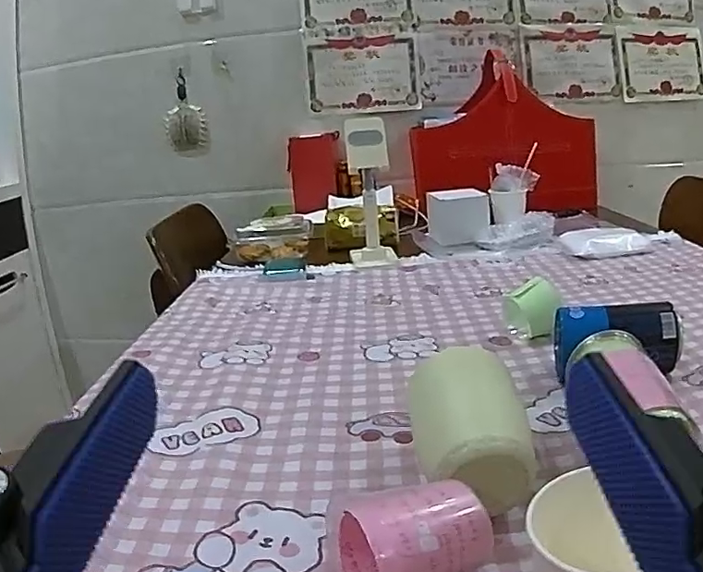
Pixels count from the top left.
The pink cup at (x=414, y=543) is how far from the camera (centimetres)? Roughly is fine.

25 centimetres

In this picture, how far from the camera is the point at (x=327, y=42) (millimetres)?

1305 millimetres

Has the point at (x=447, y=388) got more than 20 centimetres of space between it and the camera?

yes

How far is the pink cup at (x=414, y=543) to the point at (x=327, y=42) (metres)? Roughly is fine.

1.28 metres

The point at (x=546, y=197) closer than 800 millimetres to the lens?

no

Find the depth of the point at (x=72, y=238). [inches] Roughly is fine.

58 inches

